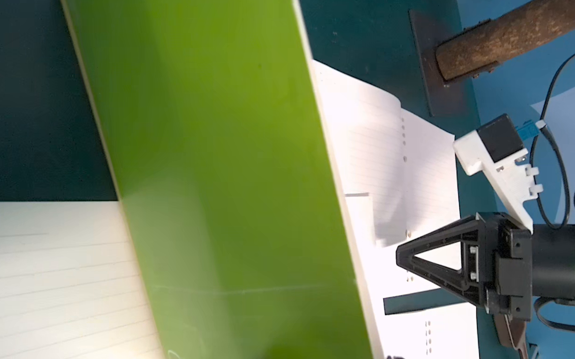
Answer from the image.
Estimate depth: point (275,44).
~6.6 cm.
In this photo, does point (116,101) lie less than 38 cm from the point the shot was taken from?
Yes.
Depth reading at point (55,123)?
~17.4 cm.
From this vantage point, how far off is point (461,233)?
~24.5 cm.
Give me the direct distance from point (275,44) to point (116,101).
~11.6 cm.
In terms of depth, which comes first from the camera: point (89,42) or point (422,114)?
Point (89,42).
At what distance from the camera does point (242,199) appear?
~8.7 cm.
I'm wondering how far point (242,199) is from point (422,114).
~38.0 cm.
